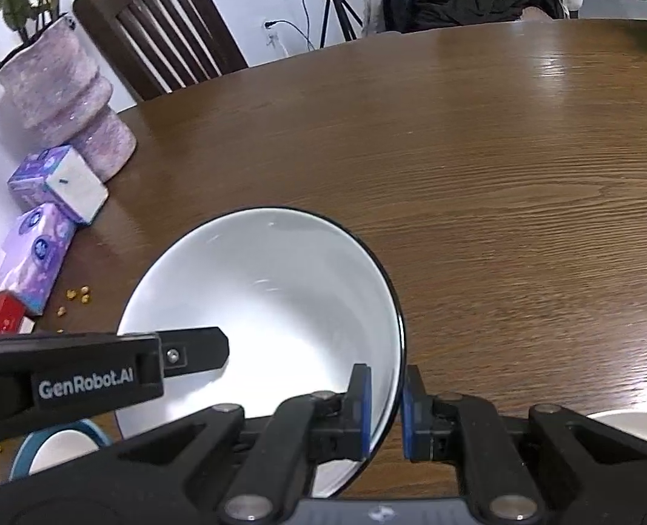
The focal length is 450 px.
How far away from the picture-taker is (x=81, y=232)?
22.48 inches

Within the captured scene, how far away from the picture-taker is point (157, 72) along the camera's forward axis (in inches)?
34.81

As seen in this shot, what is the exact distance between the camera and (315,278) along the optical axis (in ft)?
0.576

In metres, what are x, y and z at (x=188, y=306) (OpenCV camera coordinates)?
(-0.057, 0.018, 0.182)

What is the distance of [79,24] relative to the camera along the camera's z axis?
2.240 feet

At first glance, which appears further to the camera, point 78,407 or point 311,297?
point 311,297

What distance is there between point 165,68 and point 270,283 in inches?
36.04

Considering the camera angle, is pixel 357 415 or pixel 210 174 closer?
pixel 357 415

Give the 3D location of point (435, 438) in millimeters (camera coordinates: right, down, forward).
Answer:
(23, 38, 90)

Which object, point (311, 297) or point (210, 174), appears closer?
point (311, 297)

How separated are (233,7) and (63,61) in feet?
3.234

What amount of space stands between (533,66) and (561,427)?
0.530m

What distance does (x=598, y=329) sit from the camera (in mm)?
279

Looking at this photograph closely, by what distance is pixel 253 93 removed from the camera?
0.624 metres

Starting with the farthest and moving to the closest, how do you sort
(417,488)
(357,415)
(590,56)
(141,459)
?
(590,56) → (417,488) → (357,415) → (141,459)

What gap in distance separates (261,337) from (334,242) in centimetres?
5.6

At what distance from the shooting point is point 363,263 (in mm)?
152

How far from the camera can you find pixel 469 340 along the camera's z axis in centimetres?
31.2

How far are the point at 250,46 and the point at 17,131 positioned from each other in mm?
1024

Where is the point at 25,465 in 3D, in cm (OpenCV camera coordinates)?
(-25.7, 16.5, 28.8)

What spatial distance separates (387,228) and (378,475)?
0.694 feet

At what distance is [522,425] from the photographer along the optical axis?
0.085 metres

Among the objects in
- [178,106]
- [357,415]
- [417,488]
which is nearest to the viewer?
[357,415]
